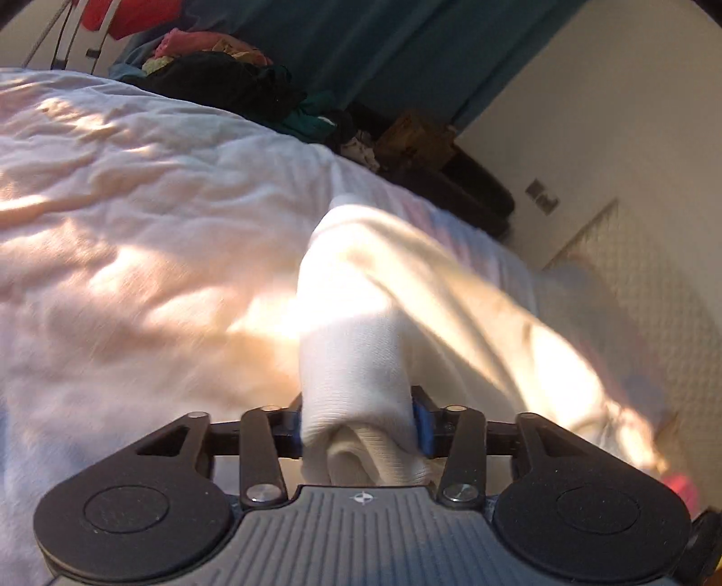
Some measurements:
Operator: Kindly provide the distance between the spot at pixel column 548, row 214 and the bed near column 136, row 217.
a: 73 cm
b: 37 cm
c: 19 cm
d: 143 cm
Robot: d: 143 cm
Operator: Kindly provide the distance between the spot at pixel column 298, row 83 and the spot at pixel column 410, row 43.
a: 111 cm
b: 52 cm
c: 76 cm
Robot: b: 52 cm
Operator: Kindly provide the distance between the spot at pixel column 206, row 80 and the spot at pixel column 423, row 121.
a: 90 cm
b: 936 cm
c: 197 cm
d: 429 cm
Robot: a: 90 cm
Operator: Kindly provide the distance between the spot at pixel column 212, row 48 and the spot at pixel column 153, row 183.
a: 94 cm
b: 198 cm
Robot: a: 94 cm
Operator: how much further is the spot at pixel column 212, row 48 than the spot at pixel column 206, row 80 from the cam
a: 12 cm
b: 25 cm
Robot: a: 12 cm
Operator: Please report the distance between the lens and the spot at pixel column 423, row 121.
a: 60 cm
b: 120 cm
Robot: b: 120 cm
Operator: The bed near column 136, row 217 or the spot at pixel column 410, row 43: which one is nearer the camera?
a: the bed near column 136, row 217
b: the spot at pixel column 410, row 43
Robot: a: the bed near column 136, row 217
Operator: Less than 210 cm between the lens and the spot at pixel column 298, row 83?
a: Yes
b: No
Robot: a: Yes
